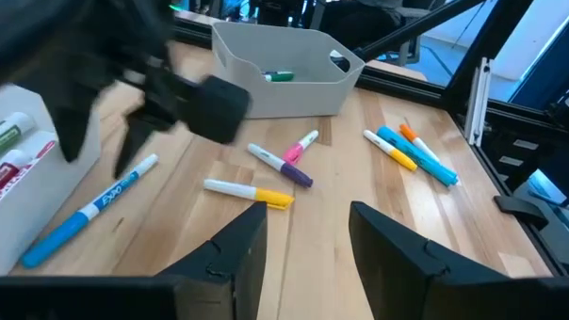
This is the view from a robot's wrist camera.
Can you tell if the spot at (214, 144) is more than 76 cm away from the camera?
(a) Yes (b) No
b
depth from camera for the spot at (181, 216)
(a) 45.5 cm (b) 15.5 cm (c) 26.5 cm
c
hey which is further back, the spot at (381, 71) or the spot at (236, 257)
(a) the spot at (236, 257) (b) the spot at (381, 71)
b
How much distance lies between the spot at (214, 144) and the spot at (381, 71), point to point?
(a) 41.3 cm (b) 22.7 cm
a
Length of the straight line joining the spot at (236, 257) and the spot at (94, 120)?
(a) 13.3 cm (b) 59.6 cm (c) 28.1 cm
c
